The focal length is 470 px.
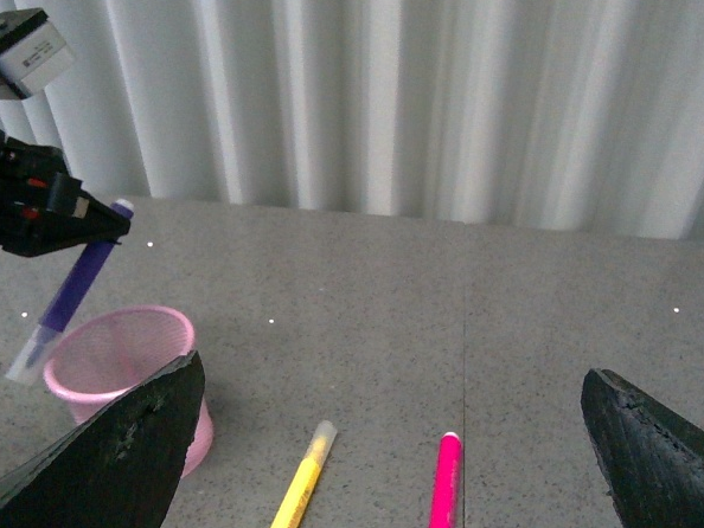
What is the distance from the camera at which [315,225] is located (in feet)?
2.223

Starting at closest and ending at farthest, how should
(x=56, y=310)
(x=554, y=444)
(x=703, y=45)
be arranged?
(x=56, y=310)
(x=554, y=444)
(x=703, y=45)

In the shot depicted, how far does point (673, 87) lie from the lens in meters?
0.570

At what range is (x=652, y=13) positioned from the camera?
536mm

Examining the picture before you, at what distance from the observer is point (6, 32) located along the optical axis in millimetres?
243

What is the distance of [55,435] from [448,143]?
0.564 metres

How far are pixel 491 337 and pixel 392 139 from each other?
0.319 metres

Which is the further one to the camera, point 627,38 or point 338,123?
point 338,123

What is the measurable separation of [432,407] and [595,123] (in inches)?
17.20

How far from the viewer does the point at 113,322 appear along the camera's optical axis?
0.338m

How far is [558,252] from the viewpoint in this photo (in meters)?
0.613

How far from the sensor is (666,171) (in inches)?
24.17

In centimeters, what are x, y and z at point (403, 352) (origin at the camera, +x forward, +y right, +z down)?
(44.0, 4.8, 8.3)

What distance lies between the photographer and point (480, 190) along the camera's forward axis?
2.179 feet

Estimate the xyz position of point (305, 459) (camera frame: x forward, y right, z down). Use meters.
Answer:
(0.328, -0.033, 0.138)

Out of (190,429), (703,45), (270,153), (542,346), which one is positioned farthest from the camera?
(270,153)

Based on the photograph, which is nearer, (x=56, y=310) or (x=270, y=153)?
(x=56, y=310)

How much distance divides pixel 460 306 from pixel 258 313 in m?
0.214

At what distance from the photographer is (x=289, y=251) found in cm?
60.9

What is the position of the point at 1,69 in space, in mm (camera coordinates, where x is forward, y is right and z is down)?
(244, -181, -101)

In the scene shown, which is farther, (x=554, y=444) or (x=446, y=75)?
(x=446, y=75)

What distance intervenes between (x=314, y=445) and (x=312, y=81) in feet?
1.582

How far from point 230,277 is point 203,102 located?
314 mm
